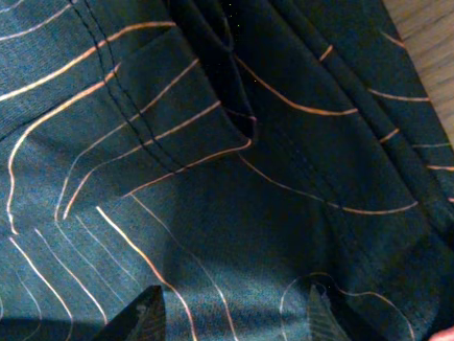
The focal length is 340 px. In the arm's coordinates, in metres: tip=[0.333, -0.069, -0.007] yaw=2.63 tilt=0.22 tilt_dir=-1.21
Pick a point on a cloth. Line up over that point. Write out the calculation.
Cloth: pixel (188, 145)
Where the gripper would land: (236, 304)
Gap right in the picture: about -0.013 m
Gap up in the picture: about 0.045 m
Picture right, in the arm's axes = (cos(yaw), sin(yaw)) = (cos(2.63), sin(2.63)) = (-0.872, 0.490)
Picture up, in the arm's axes = (-sin(yaw), cos(yaw)) = (-0.490, -0.872)
Move = gap right * picture right + gap up * picture up = -0.013 * (-0.872, 0.490) + 0.045 * (-0.490, -0.872) = (-0.011, -0.046) m
Goal = tip + move = (0.333, -0.069) + (-0.011, -0.046) = (0.322, -0.115) m
Distance to move = sqrt((-0.011)^2 + (-0.046)^2) = 0.047 m
Lined up to begin with (within 0.02 m)? 0.047 >= 0.02, so no
